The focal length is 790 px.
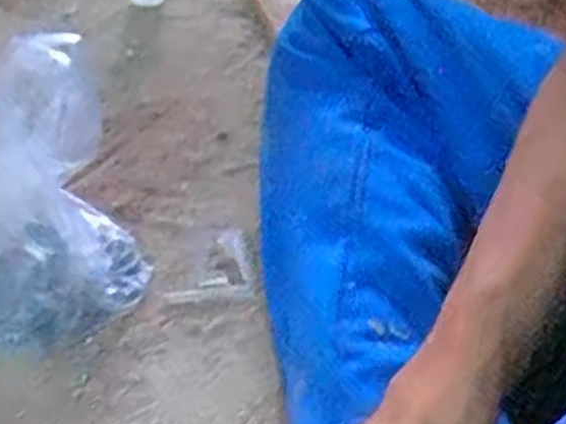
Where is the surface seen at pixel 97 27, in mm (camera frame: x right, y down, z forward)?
(-181, -180, 763)

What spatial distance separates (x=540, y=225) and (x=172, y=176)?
0.361 m

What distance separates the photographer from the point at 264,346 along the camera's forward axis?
1.830ft

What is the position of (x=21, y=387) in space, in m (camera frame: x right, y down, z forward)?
(-0.178, 0.120, 0.534)

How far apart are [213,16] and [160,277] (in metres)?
0.318

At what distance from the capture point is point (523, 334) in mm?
340

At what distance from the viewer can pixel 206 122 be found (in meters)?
0.698

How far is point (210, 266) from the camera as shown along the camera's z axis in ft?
1.954

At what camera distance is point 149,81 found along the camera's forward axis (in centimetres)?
71.9

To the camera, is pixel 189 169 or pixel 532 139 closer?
pixel 532 139

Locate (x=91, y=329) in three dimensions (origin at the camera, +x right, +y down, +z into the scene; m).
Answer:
(-0.136, 0.084, 0.558)

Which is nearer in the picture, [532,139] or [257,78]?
[532,139]

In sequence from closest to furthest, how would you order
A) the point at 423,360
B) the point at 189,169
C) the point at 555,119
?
1. the point at 423,360
2. the point at 555,119
3. the point at 189,169

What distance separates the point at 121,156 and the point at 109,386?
0.207 meters

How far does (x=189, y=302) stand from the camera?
0.578 meters

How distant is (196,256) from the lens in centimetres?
60.1

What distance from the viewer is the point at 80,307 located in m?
0.562

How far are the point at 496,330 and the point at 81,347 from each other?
0.315 meters

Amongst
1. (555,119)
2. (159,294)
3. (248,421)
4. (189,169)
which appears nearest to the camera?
(555,119)

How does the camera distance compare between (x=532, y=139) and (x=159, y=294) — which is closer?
(x=532, y=139)

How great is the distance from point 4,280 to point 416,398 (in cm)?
33.3

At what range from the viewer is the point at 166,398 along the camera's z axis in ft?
1.763

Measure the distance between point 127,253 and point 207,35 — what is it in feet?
0.891
